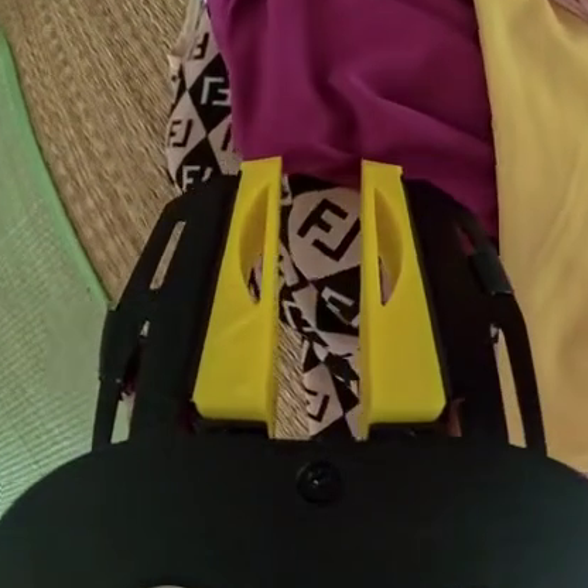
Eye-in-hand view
(1) Estimate the camera's range to the surface at <61, 38>.
(a) 25.0 inches
(b) 6.7 inches
(c) 16.1 inches
(d) 10.4 inches
Solution: d
(2) Find the depth of the surface at <232, 4>.
(a) 3.4 inches
(b) 6.0 inches
Solution: b
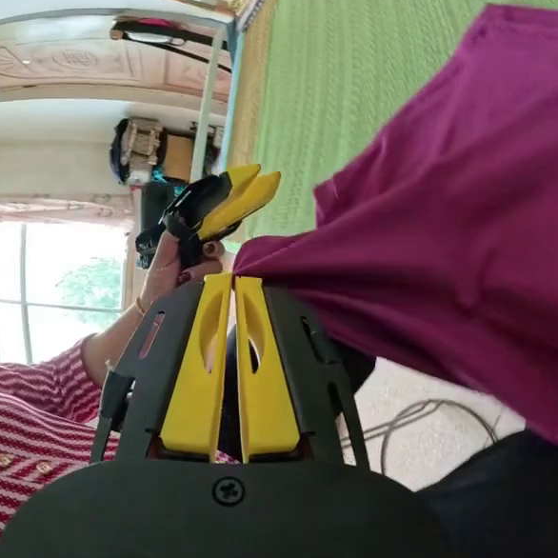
(3) Estimate the camera's range to the surface at <137, 285>.
(a) 141.4 inches
(b) 100.1 inches
Solution: b
(4) Find the depth of the surface at <117, 510>.
(a) 0.2 inches
(b) 0.7 inches
(c) 1.3 inches
(d) 0.3 inches
Solution: c
